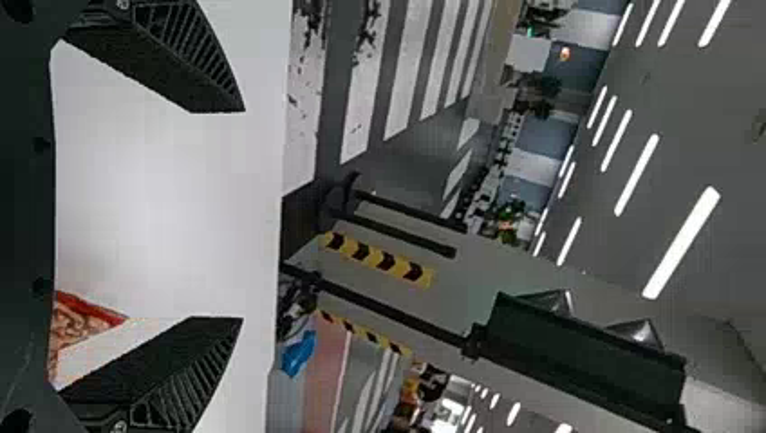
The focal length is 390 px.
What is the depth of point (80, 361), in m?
0.376
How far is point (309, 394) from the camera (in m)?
3.674
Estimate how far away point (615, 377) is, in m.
1.485
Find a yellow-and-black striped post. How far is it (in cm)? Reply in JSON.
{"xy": [354, 249], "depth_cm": 258.8}
